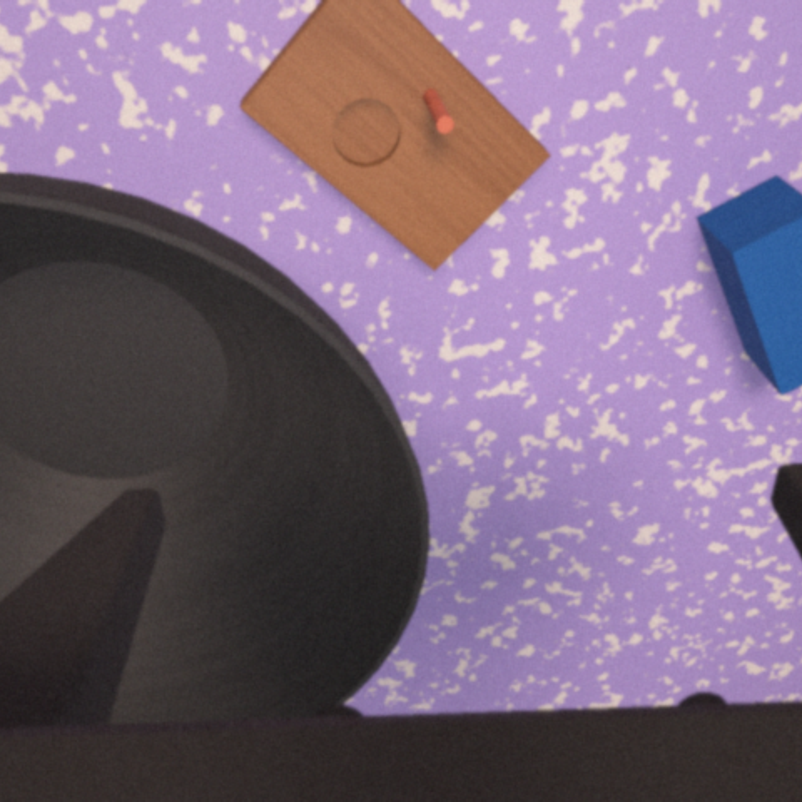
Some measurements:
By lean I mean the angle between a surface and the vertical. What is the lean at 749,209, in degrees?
0°.

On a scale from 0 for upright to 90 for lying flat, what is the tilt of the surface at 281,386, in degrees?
43°.

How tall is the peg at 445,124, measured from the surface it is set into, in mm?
31 millimetres.

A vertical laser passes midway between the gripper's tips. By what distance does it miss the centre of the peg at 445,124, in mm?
24 millimetres.

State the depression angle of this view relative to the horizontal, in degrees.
55°.

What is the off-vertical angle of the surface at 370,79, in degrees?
90°.

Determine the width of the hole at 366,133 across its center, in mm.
23 millimetres.

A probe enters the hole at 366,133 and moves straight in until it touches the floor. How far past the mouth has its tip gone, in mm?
4 millimetres.

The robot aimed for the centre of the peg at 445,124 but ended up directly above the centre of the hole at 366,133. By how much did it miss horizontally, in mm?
24 millimetres.

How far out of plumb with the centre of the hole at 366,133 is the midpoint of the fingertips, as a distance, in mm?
2 millimetres.

